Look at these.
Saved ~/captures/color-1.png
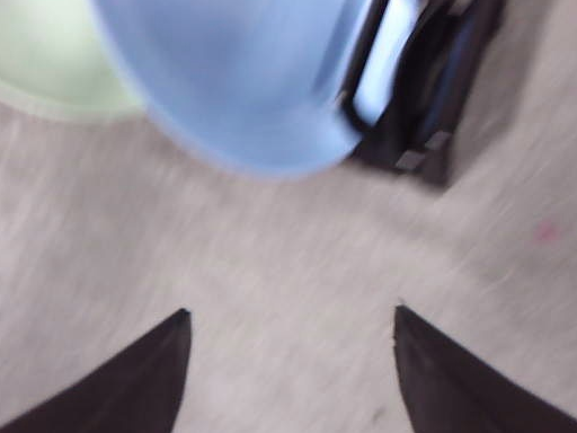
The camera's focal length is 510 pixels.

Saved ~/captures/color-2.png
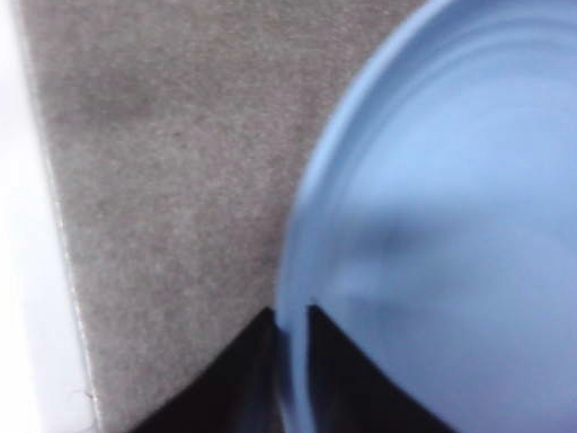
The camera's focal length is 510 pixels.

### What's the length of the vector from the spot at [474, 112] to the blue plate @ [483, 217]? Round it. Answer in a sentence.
The distance from the spot at [474, 112] to the blue plate @ [483, 217] is 3 centimeters.

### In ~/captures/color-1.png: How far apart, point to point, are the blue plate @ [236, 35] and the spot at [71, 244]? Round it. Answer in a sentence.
Measured point to point, the blue plate @ [236, 35] and the spot at [71, 244] are 18 centimeters apart.

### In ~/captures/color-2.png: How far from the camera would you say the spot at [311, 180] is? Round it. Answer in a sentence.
From the lens, the spot at [311, 180] is about 15 centimeters away.

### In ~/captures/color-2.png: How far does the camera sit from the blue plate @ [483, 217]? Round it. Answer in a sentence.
In camera coordinates, the blue plate @ [483, 217] has a depth of 17 centimeters.

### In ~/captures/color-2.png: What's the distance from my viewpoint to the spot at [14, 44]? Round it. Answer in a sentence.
The range from the camera to the spot at [14, 44] is 14 centimeters.

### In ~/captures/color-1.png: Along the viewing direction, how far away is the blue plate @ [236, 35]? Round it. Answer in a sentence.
Seen from the camera, the blue plate @ [236, 35] lies at a depth of 26 centimeters.

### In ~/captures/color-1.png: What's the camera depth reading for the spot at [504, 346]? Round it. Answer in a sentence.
The spot at [504, 346] has a depth from the camera of 27 centimeters.

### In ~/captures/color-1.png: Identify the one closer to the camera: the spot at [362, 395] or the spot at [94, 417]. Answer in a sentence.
Of the spot at [362, 395] and the spot at [94, 417], nearest the camera position is the spot at [94, 417].

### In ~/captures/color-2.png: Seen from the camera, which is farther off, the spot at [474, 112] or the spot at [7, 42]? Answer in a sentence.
Comparing the spot at [7, 42] and the spot at [474, 112], the more distant object is the spot at [474, 112].

